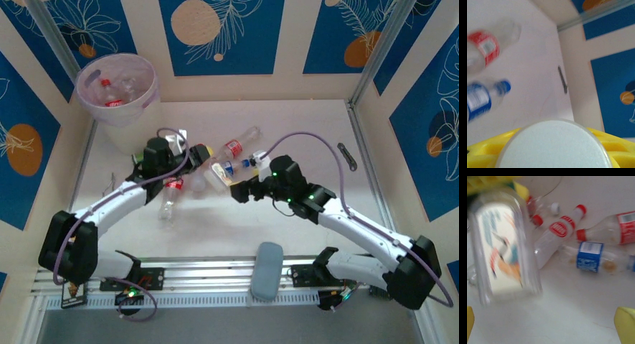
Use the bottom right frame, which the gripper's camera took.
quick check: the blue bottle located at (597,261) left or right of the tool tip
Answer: Right.
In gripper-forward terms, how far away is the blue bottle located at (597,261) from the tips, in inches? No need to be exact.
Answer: Roughly 6 in.
